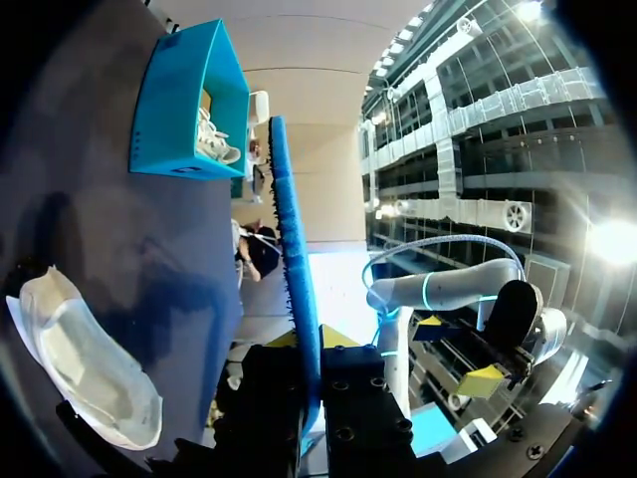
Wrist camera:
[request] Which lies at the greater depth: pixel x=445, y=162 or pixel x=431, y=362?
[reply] pixel x=431, y=362
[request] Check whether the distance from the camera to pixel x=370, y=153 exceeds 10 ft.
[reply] Yes
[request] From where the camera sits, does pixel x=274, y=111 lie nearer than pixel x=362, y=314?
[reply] No
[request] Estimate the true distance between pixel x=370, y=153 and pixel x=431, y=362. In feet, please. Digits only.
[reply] 22.4
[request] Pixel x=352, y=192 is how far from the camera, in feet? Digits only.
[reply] 8.0
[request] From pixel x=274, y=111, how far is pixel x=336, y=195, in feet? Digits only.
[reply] 4.4
